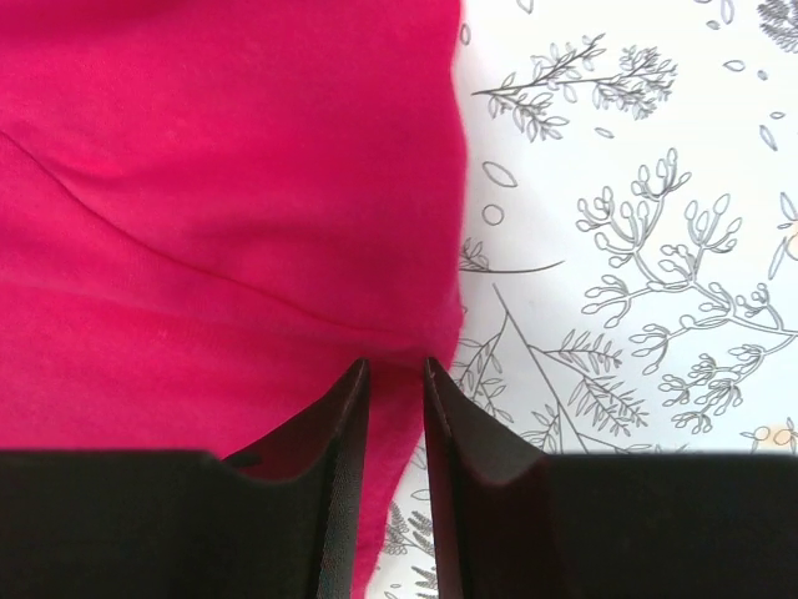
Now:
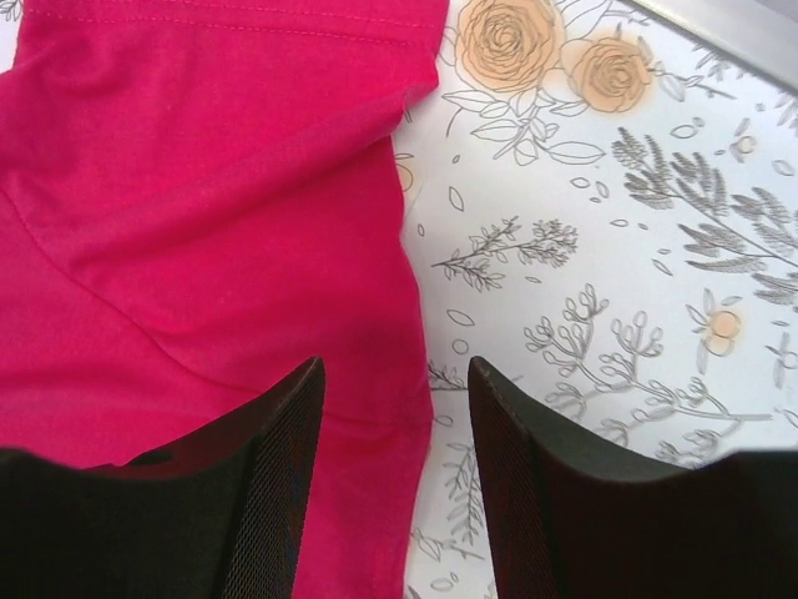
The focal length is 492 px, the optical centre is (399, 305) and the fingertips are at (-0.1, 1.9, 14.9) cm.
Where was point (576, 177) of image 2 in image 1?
out of view
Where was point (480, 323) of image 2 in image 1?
[524, 185]
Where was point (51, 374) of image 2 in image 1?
out of view
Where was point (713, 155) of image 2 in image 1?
out of view
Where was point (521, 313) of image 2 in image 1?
[580, 178]
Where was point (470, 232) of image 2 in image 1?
[535, 49]
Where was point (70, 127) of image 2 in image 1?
out of view
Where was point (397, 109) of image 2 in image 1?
out of view
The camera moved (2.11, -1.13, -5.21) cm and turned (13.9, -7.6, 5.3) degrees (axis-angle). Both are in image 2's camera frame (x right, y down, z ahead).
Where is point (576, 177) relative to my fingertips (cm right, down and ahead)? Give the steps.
Same point in image 1: out of view, so can't triangulate
Depth ≈ 18.4 cm
Right of the camera = (x - centre x) × depth / focal length = (576 - 399) × 18.4 / 492 = 6.6 cm
Down from the camera = (y - centre y) × depth / focal length = (177 - 305) × 18.4 / 492 = -4.8 cm
From the fingertips = (right, down, depth) - fingertips = (6.6, -4.8, 18.4) - (-0.1, 1.9, 14.9) = (6.7, -6.7, 3.5) cm
Between the fingers? no
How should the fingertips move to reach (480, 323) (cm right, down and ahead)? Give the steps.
Same point in image 1: (524, 185)
Lens distortion: small
With the camera's turn undone = (524, 185) rotated by (-13.9, 7.6, -5.3) degrees = (585, 290)
Disparity in x = 585 - 480 = 105 px
Pixels from centre = 585 - 399 = 186 px
Depth = (focal length × move right - pixels from centre × move ahead) / disparity = (492 × 2.11 - 186 × (-5.21)) / 105 = (1038.12 - (-969.06)) / 105 = 2007.18 / 105 = 19.1 cm
Right of the camera = (x - centre x) × depth / focal length = (480 - 399) × 19.1 / 492 = 3.1 cm
Down from the camera = (y - centre y) × depth / focal length = (323 - 305) × 19.1 / 492 = 0.7 cm
From the fingertips = (right, down, depth) - fingertips = (3.1, 0.7, 19.1) - (-0.1, 1.9, 14.9) = (3.2, -1.2, 4.2) cm
Between the fingers? no
